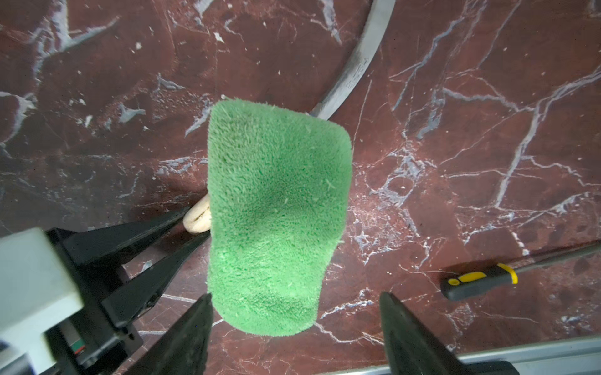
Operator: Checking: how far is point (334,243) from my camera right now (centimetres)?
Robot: 11.4
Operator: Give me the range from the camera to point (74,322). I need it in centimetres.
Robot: 12.6
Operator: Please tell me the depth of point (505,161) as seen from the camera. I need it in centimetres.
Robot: 17.8
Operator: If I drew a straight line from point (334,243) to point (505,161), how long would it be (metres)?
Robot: 0.176
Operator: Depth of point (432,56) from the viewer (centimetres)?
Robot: 16.1
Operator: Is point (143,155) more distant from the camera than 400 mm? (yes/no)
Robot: no
